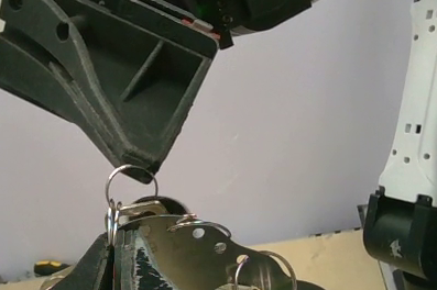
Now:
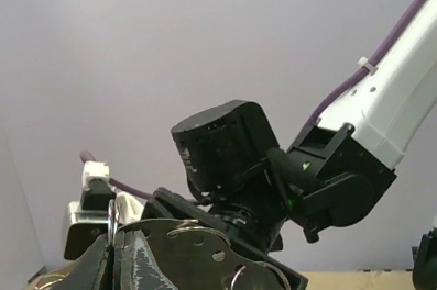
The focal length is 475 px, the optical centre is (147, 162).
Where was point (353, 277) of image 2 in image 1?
[307, 242]
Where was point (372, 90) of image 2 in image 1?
moved
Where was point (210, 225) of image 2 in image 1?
moved
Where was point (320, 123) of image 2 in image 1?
moved
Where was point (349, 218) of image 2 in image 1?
moved
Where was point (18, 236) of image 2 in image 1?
out of view
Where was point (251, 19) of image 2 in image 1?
out of view
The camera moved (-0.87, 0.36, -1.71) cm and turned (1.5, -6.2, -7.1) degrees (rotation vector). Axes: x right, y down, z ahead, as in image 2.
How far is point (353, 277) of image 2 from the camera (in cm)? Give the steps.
Same point in image 1: (307, 242)
Lens distortion: small
Corrected for the turn = (307, 242) rotated by (-1.5, 6.2, 7.1) degrees = (355, 282)
Shift in y = 282 − 277 = 5 px, too small to triangulate
Estimated depth ≈ 71.4 cm
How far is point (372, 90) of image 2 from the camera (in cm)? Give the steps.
Same point in image 1: it moved, so can't triangulate
Estimated depth ≈ 36.7 cm
